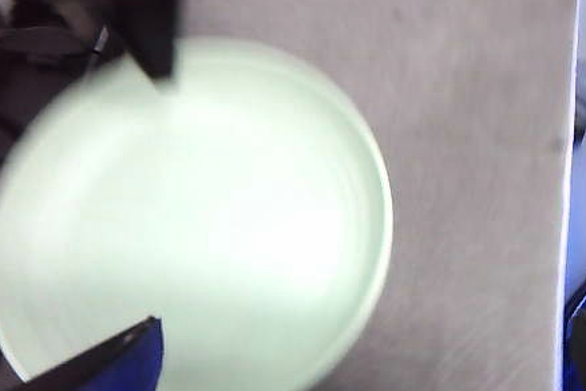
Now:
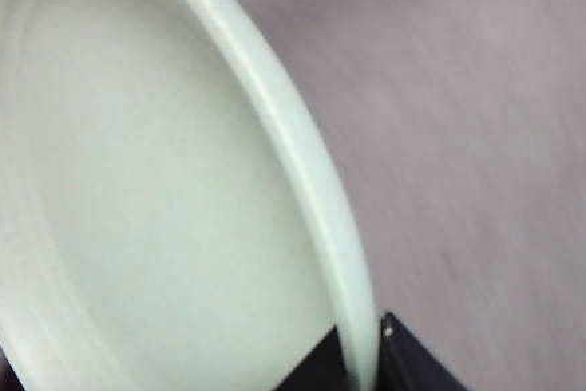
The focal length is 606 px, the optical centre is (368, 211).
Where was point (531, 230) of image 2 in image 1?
[475, 11]
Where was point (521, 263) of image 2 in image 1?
[462, 36]
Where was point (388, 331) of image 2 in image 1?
on the gripper
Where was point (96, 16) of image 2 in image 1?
out of view
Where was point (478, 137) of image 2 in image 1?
out of view
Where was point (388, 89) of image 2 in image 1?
out of view
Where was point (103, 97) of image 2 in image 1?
out of view
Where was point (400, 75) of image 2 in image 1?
out of view
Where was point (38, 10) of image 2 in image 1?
out of view
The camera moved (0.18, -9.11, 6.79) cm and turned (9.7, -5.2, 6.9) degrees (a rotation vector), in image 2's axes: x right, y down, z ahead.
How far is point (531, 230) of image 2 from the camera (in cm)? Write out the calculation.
Match in image 1: (475, 11)
Lens distortion: small
Corrected for the turn = (475, 11) rotated by (-9.7, 5.2, -6.9) degrees = (509, 103)
Shift in y = 103 - 230 = -127 px
Pixels from centre = 103 - 211 = -108 px
Depth = (focal length × move down - pixels from centre × move ahead) / shift = (606 × (-9.11) - (-108) × 6.79) / (-127) = (-5520.66 - (-733.32)) / (-127) = -4787.34 / (-127) = 37.7 cm
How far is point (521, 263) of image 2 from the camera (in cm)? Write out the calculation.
Match in image 1: (462, 36)
Lens distortion: small
Corrected for the turn = (462, 36) rotated by (-9.7, 5.2, -6.9) degrees = (500, 128)
Shift in y = 128 - 263 = -135 px
Pixels from centre = 128 - 211 = -83 px
Depth = (focal length × move down - pixels from centre × move ahead) / shift = (606 × (-9.11) - (-83) × 6.79) / (-135) = (-5520.66 - (-563.57)) / (-135) = -4957.09 / (-135) = 36.7 cm
